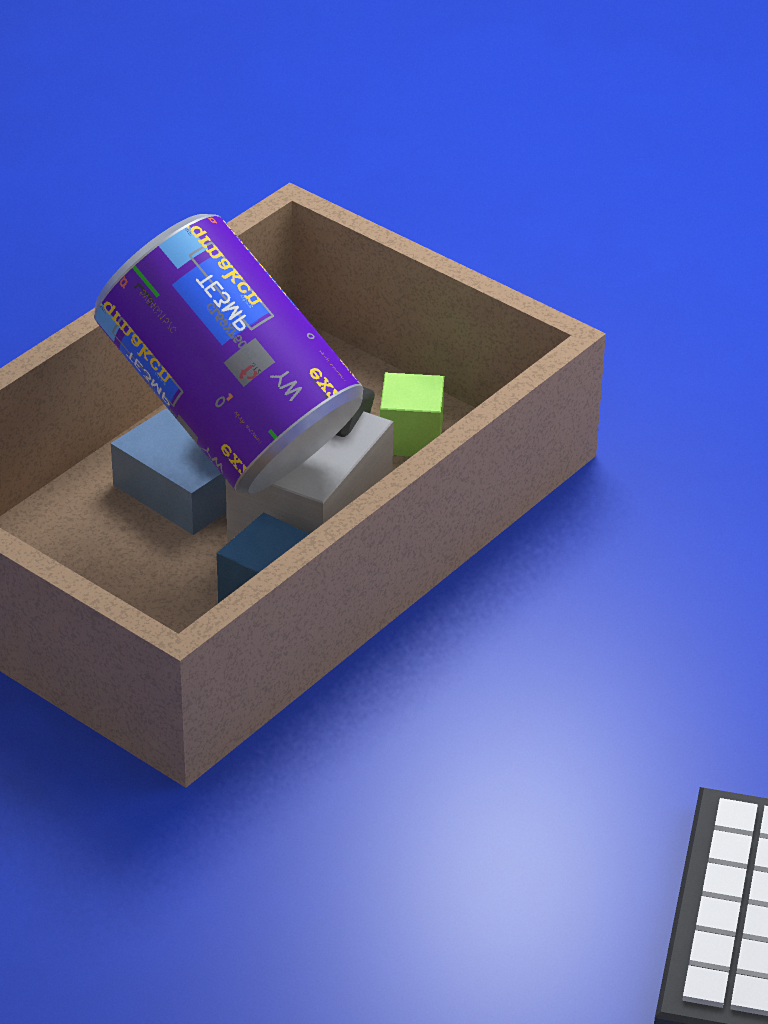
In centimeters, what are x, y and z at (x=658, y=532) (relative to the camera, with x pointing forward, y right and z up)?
(135.5, 13.2, -1.0)

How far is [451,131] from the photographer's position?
1.62 m

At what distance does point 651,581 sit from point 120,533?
0.25m

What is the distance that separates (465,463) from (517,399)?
0.137ft

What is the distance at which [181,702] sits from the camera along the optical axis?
46.76 inches

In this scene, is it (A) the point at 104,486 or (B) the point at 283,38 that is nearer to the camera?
(A) the point at 104,486

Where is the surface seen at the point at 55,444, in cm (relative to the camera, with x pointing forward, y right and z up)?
(136.3, -15.9, 3.3)

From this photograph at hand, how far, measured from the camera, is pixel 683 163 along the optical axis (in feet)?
5.26

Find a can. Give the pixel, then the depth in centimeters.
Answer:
(227, 352), 124.0 centimeters

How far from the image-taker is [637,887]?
46.44 inches

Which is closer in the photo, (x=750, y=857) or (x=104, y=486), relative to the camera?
(x=750, y=857)

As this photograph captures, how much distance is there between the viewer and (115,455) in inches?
53.44

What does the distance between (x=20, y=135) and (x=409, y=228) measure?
23.9cm

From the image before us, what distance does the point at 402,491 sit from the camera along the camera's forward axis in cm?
126.0

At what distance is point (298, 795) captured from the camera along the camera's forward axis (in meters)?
1.22

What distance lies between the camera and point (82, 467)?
1.38 meters

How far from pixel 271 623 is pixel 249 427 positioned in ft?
0.29
